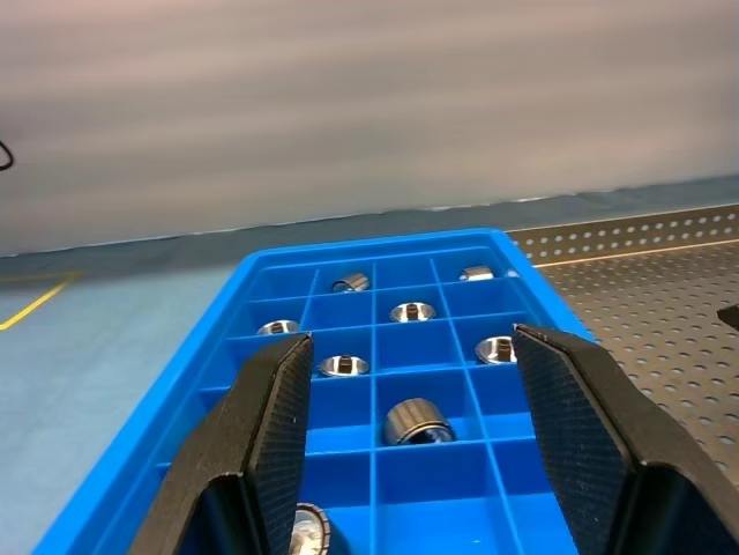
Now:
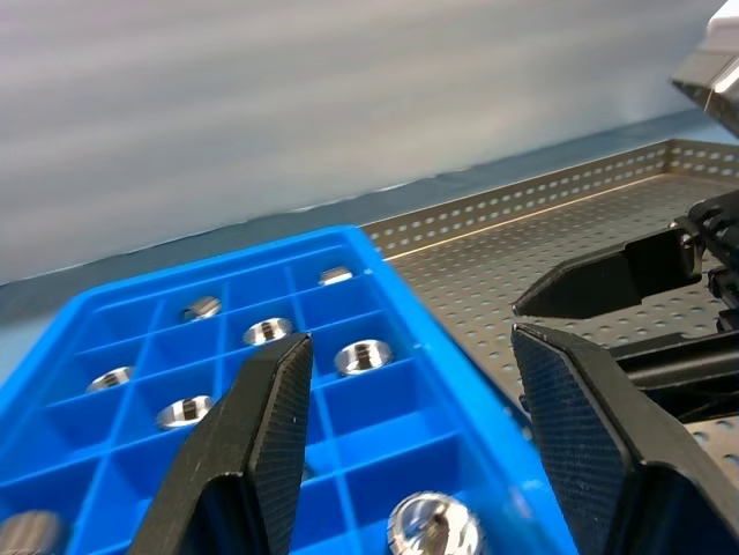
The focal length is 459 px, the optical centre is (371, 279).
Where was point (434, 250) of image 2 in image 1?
[573, 266]
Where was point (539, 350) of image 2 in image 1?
on the gripper
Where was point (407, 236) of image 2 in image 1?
[546, 249]
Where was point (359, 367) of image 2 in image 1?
[498, 358]
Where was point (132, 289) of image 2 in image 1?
[295, 256]
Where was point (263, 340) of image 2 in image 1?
[406, 320]
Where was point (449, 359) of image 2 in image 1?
hidden
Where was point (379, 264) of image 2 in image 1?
[527, 269]
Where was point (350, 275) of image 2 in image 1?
[492, 276]
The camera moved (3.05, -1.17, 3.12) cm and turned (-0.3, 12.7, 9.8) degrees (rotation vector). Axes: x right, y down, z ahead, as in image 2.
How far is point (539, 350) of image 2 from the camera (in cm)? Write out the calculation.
Match in image 1: it moves with the camera, so can't triangulate
Depth ≈ 9.3 cm
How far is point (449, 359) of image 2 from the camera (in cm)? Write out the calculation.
Match in image 1: hidden, so can't triangulate
Depth ≈ 20.7 cm
